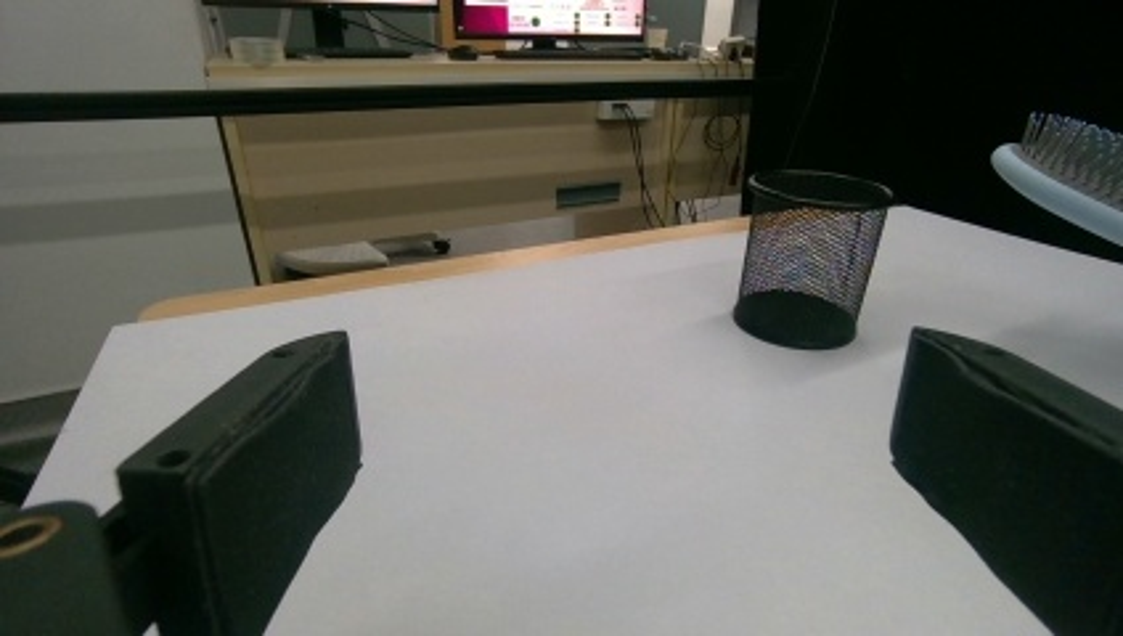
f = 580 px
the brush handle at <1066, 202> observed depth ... 31 cm
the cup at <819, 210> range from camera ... 33 cm
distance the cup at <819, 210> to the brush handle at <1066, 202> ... 12 cm
